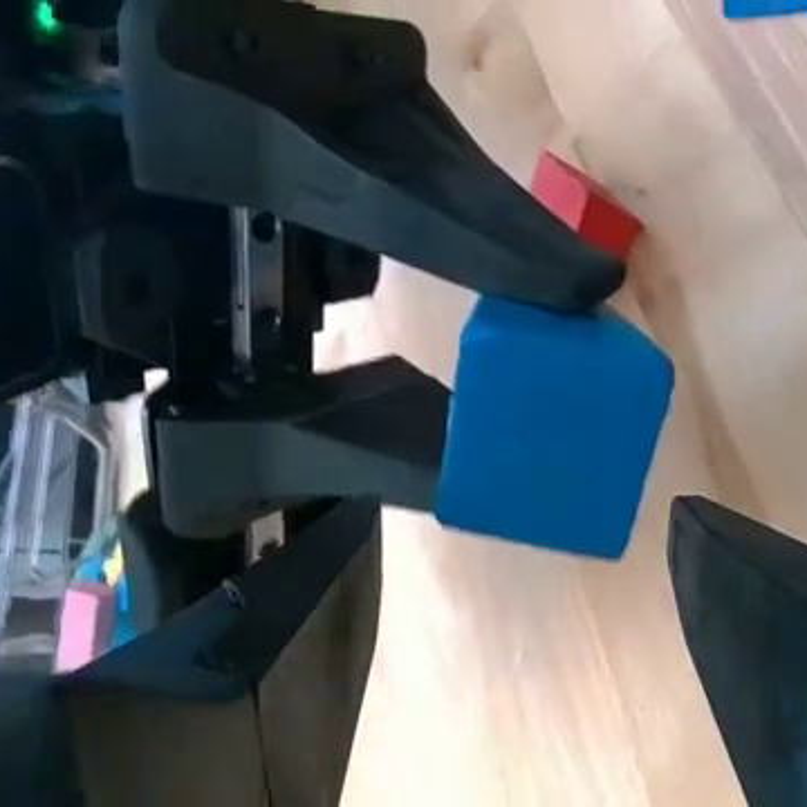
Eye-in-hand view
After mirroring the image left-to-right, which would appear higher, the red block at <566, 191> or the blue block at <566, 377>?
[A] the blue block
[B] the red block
B
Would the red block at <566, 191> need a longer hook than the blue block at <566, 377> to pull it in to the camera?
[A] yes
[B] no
A
